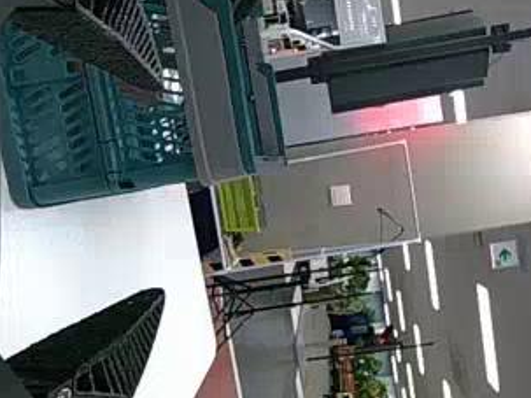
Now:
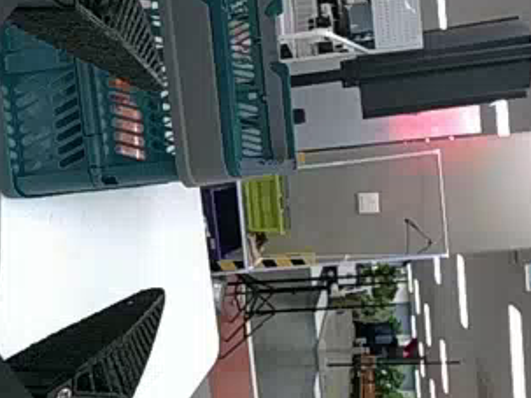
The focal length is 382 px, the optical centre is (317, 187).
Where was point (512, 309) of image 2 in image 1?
[480, 288]
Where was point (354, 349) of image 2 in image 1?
[331, 342]
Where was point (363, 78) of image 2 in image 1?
[330, 73]
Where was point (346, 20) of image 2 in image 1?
[301, 16]
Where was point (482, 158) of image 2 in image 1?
[444, 145]
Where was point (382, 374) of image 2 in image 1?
[360, 363]
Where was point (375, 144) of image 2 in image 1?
[343, 138]
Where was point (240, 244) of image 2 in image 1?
[218, 245]
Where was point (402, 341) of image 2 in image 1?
[377, 328]
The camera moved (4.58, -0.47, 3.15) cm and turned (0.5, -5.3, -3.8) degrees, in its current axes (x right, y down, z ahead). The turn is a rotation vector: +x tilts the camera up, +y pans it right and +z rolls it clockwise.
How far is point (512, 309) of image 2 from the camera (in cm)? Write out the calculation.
In image 1: (480, 288)
Lens distortion: small
Without the rotation = (480, 288) rotated by (-0.5, 5.3, 3.8) degrees = (516, 308)
Parallax in x = 516 - 512 = 4 px, too small to triangulate
Estimated depth ≈ 411.0 cm
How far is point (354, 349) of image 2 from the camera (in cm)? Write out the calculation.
In image 1: (331, 342)
Lens distortion: small
Without the rotation = (331, 342) rotated by (-0.5, 5.3, 3.8) degrees = (356, 349)
Parallax in x = 356 - 354 = 2 px, too small to triangulate
Estimated depth ≈ 781.2 cm
